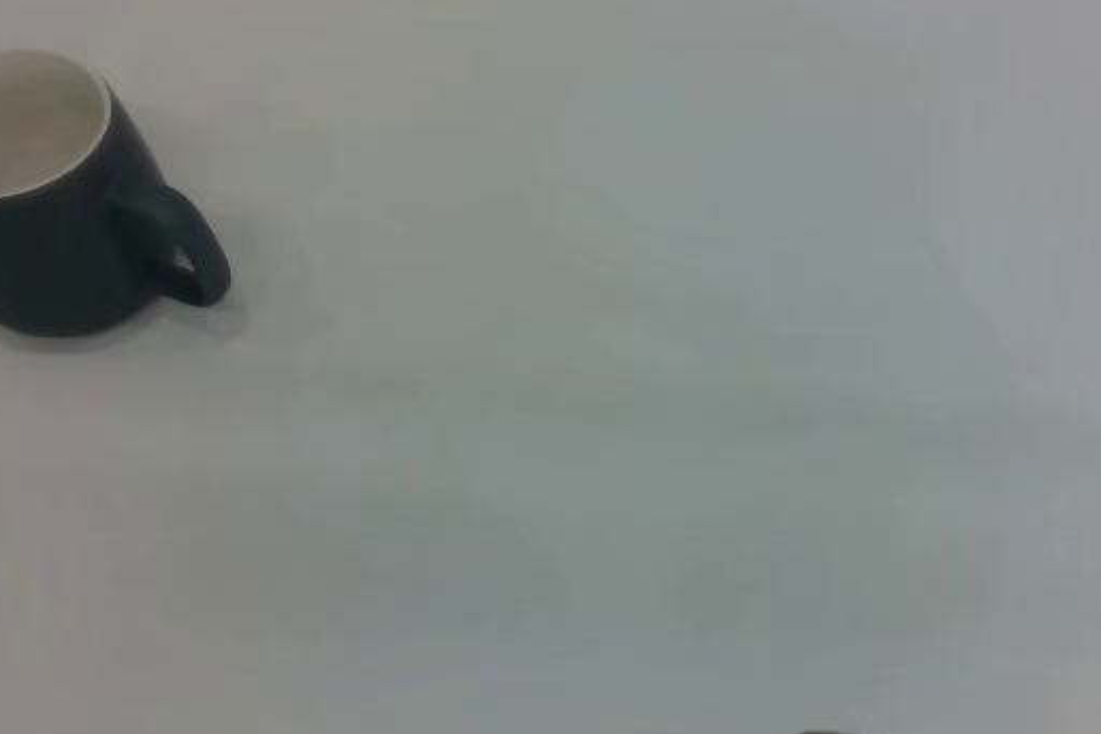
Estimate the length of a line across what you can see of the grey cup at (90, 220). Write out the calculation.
Actual size ≈ 11.0 cm
Endpoints: (90, 71), (90, 333)
Apparent size = 333 − 71 = 262 px
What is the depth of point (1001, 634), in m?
0.50
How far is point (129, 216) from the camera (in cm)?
51.1
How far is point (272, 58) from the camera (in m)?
0.64
